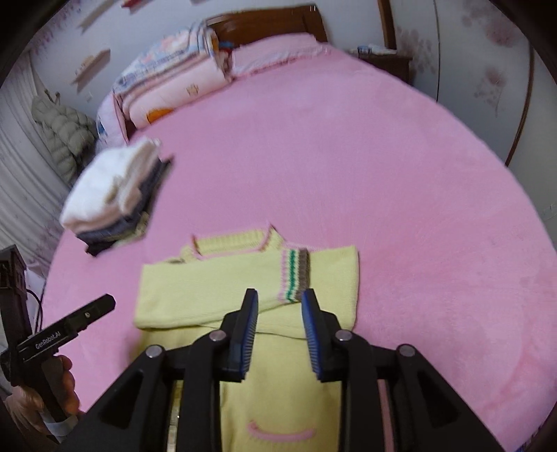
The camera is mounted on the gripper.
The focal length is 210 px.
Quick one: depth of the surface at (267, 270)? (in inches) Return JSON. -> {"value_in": 10.8}
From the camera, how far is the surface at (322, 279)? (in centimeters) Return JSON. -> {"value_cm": 24.7}
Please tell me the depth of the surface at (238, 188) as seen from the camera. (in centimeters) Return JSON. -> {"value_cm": 39.4}
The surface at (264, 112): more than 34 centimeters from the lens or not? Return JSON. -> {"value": true}
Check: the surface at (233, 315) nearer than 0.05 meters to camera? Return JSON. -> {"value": false}
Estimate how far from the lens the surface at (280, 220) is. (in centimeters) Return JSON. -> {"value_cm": 32.4}
